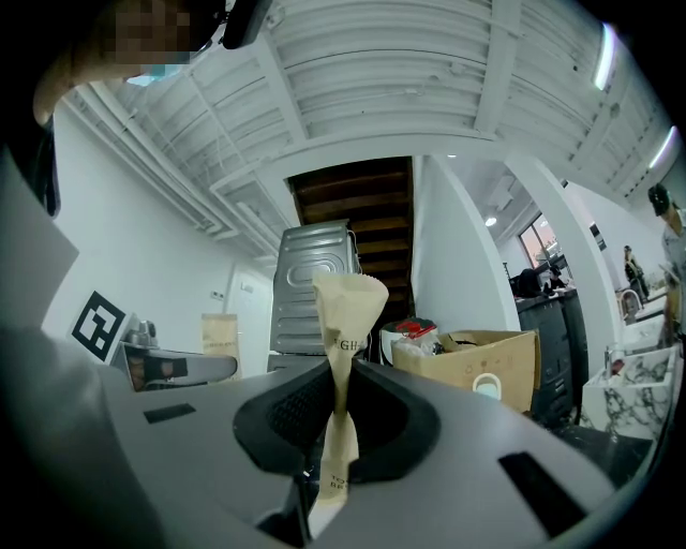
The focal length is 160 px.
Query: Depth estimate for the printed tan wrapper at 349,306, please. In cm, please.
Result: ~9cm
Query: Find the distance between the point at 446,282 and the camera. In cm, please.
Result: ~130cm
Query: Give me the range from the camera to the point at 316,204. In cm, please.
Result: ~169cm
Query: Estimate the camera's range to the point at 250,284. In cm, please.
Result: ~247cm
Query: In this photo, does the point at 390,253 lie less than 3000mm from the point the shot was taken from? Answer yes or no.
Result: Yes
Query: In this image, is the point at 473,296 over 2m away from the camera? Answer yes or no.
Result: No
